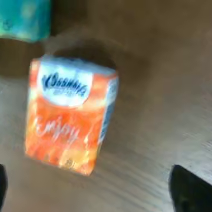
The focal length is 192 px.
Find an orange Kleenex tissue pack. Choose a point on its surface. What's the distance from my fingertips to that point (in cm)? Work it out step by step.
Where the fingertips would meet: pixel (85, 175), depth ≈ 9.5 cm
Orange Kleenex tissue pack: pixel (70, 115), depth ≈ 12.1 cm
Ahead = object depth - fingertip depth = 12.1 - 9.5 = 2.6 cm
Right of the fingertips ≈ -1.0 cm
Down from the fingertips ≈ -2.9 cm
Total distance = √(ahead² + right² + down²) = √(2.6² + (-1.0)² + (-2.9)²) = 4.0 cm
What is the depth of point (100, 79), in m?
0.11
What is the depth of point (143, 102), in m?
0.13
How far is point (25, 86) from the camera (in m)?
0.16
